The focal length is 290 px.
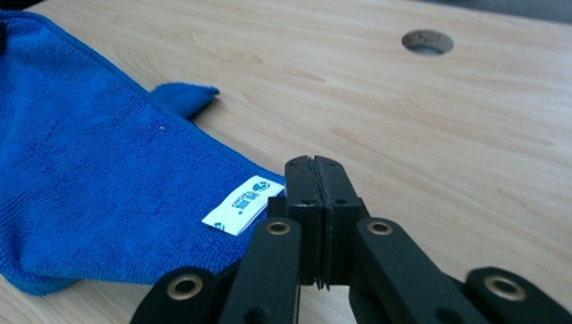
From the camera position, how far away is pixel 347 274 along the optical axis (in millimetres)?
78

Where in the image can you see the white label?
(244, 204)

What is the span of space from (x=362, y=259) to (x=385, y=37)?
0.987ft

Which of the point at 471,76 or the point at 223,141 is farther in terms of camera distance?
the point at 471,76

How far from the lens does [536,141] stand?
0.680 ft

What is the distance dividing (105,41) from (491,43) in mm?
431

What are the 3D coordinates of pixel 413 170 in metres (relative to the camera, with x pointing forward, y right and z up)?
(0.201, 0.088, -0.006)

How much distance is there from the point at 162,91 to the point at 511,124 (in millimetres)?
282

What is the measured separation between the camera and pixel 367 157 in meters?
0.21

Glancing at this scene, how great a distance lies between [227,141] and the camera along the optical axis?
0.23 meters

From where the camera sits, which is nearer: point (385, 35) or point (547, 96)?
point (547, 96)

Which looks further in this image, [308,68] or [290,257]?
[308,68]

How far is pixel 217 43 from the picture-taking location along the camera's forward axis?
0.33m

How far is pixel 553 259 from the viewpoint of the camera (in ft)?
0.52

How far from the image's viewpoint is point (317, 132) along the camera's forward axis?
0.755ft

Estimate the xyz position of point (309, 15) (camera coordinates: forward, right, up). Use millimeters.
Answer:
(352, 29, 176)

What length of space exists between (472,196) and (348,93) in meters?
0.13

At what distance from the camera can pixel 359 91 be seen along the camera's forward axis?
257 millimetres
